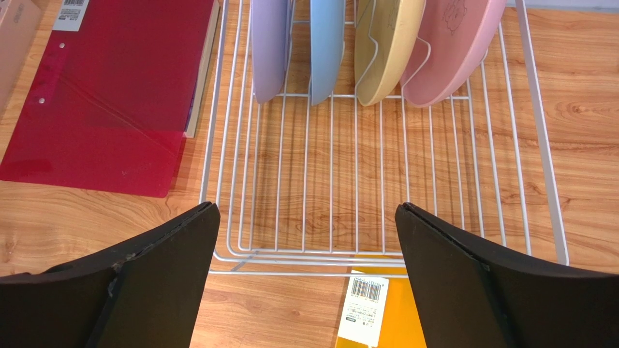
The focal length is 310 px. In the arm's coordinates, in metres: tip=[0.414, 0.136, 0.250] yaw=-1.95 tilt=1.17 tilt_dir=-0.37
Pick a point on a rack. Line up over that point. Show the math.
Rack: at (302, 221)
Where the gripper would land: (313, 242)
Offset right in the picture: about -0.014 m
Offset up in the picture: about 0.025 m
Picture right, in the arm's axes = (cos(yaw), sin(yaw)) = (cos(-1.95), sin(-1.95)) = (-0.370, -0.929)
Picture up, in the arm's axes = (-sin(yaw), cos(yaw)) = (0.929, -0.370)
Move = offset right * picture right + offset up * picture up = -0.014 * (-0.370, -0.929) + 0.025 * (0.929, -0.370) = (0.028, 0.004) m
Goal = tip + move = (0.414, 0.136) + (0.028, 0.004) = (0.442, 0.140) m
Length of the move = sqrt(0.028^2 + 0.004^2) = 0.028 m
Lined up before the move (within 0.02 m)? 0.028 >= 0.02, so no
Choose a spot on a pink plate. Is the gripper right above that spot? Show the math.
Pink plate: at (461, 22)
Where the gripper would land: (313, 242)
Offset right in the picture: about 0.135 m
Offset up in the picture: about 0.180 m
Picture right, in the arm's axes = (cos(yaw), sin(yaw)) = (cos(-1.95), sin(-1.95)) = (-0.370, -0.929)
Picture up, in the arm's axes = (-sin(yaw), cos(yaw)) = (0.929, -0.370)
Move = offset right * picture right + offset up * picture up = 0.135 * (-0.370, -0.929) + 0.180 * (0.929, -0.370) = (0.117, -0.192) m
Goal = tip + move = (0.414, 0.136) + (0.117, -0.192) = (0.531, -0.056) m
Length of the move = sqrt(0.117^2 + (-0.192)^2) = 0.225 m
Lined up (within 0.02 m)? 0.225 >= 0.02, so no
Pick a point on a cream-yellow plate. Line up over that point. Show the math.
Cream-yellow plate: at (403, 15)
Where the gripper would land: (313, 242)
Offset right in the picture: about 0.071 m
Offset up in the picture: about 0.153 m
Picture right, in the arm's axes = (cos(yaw), sin(yaw)) = (cos(-1.95), sin(-1.95)) = (-0.370, -0.929)
Picture up, in the arm's axes = (-sin(yaw), cos(yaw)) = (0.929, -0.370)
Move = offset right * picture right + offset up * picture up = 0.071 * (-0.370, -0.929) + 0.153 * (0.929, -0.370) = (0.116, -0.123) m
Goal = tip + move = (0.414, 0.136) + (0.116, -0.123) = (0.530, 0.013) m
Length of the move = sqrt(0.116^2 + (-0.123)^2) = 0.169 m
Lined up before the move (within 0.02 m)? 0.169 >= 0.02, so no
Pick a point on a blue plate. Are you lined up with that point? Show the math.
Blue plate: at (327, 54)
Where the gripper would land: (313, 242)
Offset right in the picture: about 0.015 m
Offset up in the picture: about 0.140 m
Picture right, in the arm's axes = (cos(yaw), sin(yaw)) = (cos(-1.95), sin(-1.95)) = (-0.370, -0.929)
Picture up, in the arm's axes = (-sin(yaw), cos(yaw)) = (0.929, -0.370)
Move = offset right * picture right + offset up * picture up = 0.015 * (-0.370, -0.929) + 0.140 * (0.929, -0.370) = (0.125, -0.066) m
Goal = tip + move = (0.414, 0.136) + (0.125, -0.066) = (0.539, 0.070) m
Length of the move = sqrt(0.125^2 + (-0.066)^2) = 0.141 m
Lined up (within 0.02 m)? 0.141 >= 0.02, so no
